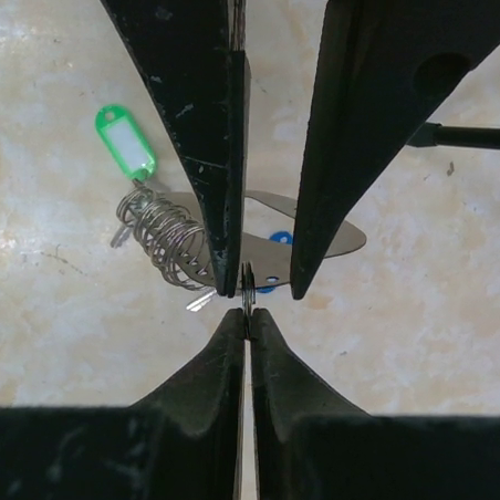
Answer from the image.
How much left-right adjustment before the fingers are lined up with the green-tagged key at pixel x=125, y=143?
8.1 centimeters to the left
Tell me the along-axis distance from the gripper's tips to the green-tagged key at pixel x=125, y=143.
Around 16.3 centimeters
